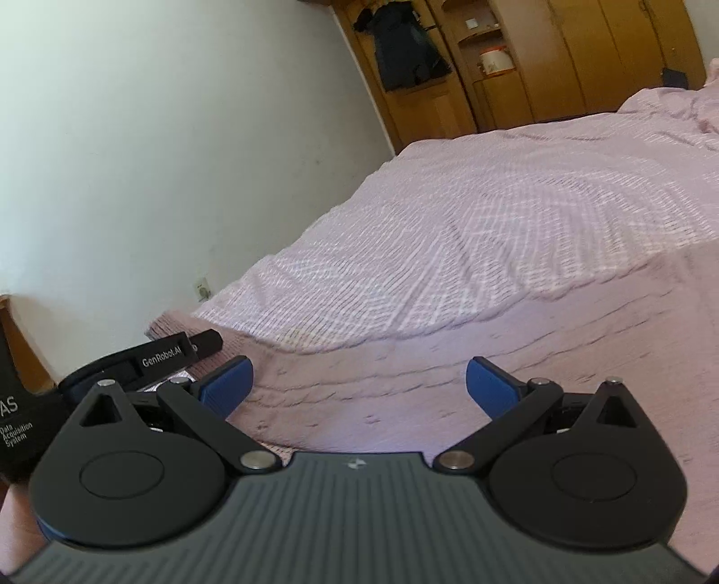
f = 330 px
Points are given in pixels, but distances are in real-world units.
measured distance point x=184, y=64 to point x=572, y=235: 82.9 in
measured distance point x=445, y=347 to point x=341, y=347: 3.8 in
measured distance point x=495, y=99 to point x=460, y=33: 33.1 in
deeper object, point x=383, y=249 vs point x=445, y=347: point x=383, y=249
